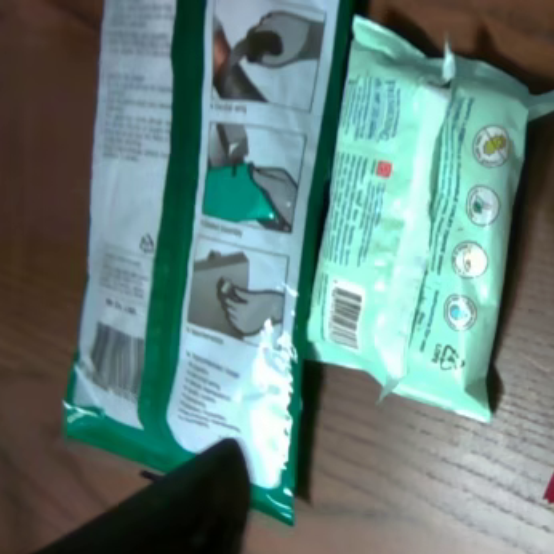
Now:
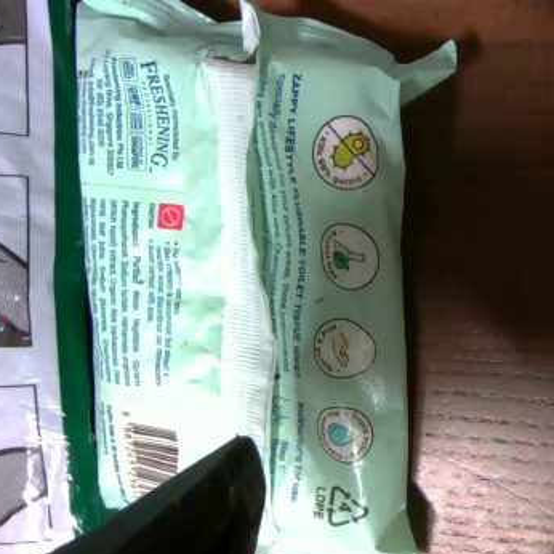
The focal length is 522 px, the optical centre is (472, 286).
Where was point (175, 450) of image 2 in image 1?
[358, 307]
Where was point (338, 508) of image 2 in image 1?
[447, 358]
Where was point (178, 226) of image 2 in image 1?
[387, 175]
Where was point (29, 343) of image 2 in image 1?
[290, 231]
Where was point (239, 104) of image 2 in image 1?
[436, 110]
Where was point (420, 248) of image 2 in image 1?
[524, 213]
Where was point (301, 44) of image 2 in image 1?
[476, 79]
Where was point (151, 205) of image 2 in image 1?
[374, 161]
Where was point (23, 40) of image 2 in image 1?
[317, 58]
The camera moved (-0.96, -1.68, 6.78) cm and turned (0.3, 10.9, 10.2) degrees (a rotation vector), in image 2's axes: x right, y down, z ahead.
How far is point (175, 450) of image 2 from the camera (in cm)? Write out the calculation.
In image 1: (358, 307)
Lens distortion: small
Corrected for the turn = (358, 307) rotated by (-0.3, -10.9, -10.2) degrees = (255, 341)
Shift in y = 341 − 450 = -109 px
Pixels from centre = 341 − 286 = 55 px
Depth = (focal length × move down − pixels from centre × move ahead) ÷ shift = (522 × (-1.68) − 55 × 6.78) ÷ (-109) = (-876.96 − 372.9) ÷ (-109) = -1249.86 ÷ (-109) = 11.5 cm
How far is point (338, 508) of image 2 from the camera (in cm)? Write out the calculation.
In image 1: (447, 358)
Lens distortion: small
Corrected for the turn = (447, 358) rotated by (-0.3, -10.9, -10.2) degrees = (360, 375)
Shift in y = 375 − 508 = -133 px
Pixels from centre = 375 − 286 = 89 px
Depth = (focal length × move down − pixels from centre × move ahead) ÷ shift = (522 × (-1.68) − 89 × 6.78) ÷ (-133) = (-876.96 − 603.42) ÷ (-133) = -1480.38 ÷ (-133) = 11.1 cm
